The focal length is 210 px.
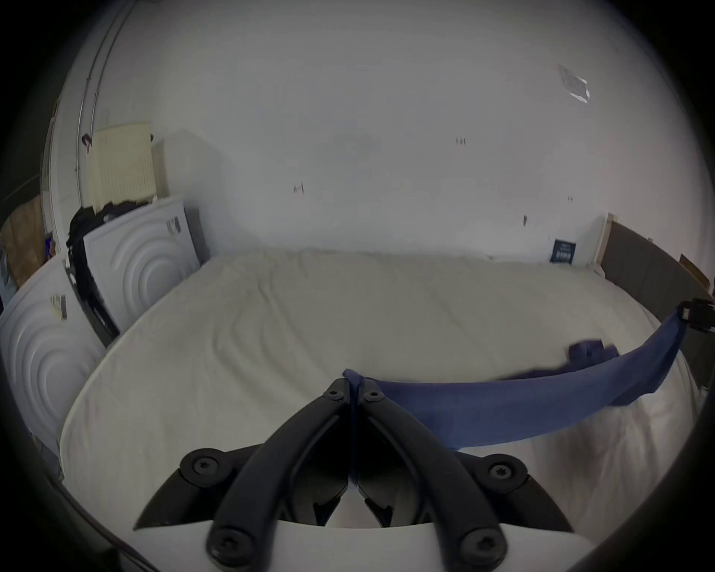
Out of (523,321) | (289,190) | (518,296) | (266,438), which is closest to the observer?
(266,438)

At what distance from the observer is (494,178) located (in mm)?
649

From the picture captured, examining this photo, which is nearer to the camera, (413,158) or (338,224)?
(413,158)

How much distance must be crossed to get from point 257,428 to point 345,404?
25.5 cm

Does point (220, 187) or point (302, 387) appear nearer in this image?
point (302, 387)

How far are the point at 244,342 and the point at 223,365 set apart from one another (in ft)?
0.219

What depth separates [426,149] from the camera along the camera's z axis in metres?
0.647

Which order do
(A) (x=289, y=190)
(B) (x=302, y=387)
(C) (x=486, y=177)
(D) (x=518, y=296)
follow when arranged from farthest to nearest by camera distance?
(A) (x=289, y=190) > (C) (x=486, y=177) > (D) (x=518, y=296) > (B) (x=302, y=387)

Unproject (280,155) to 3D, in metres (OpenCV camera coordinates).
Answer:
(-0.315, -0.536, 0.723)

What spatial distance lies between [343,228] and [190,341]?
26.81 inches

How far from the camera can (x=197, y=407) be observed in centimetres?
24.8

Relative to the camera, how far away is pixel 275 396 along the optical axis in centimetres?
28.6

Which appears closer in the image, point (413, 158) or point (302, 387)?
point (302, 387)

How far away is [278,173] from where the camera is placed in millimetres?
762

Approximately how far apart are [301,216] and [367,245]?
0.308 metres

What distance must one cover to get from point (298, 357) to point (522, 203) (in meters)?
0.981

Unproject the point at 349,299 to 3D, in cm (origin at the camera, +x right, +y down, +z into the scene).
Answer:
(-2.0, 3.0, 52.1)

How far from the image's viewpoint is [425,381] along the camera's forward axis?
310 millimetres

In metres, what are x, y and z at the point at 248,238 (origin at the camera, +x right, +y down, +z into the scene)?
(-0.535, -0.237, 0.935)

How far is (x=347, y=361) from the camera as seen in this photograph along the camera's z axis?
351 millimetres

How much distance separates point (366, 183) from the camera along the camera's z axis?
747mm

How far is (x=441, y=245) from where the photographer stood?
0.827 meters

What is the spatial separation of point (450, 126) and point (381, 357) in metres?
0.806
